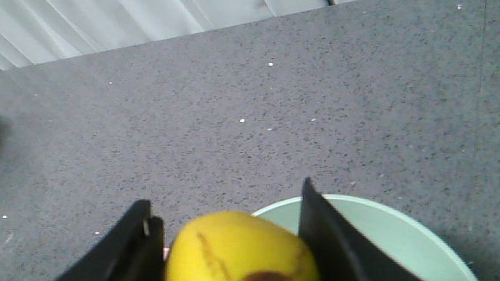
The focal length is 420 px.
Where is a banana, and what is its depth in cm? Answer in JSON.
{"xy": [239, 273], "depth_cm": 7.6}
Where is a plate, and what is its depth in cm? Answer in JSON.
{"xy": [401, 237], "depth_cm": 25.9}
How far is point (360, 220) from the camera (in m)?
0.28
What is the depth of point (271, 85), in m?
0.54
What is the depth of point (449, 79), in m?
0.41
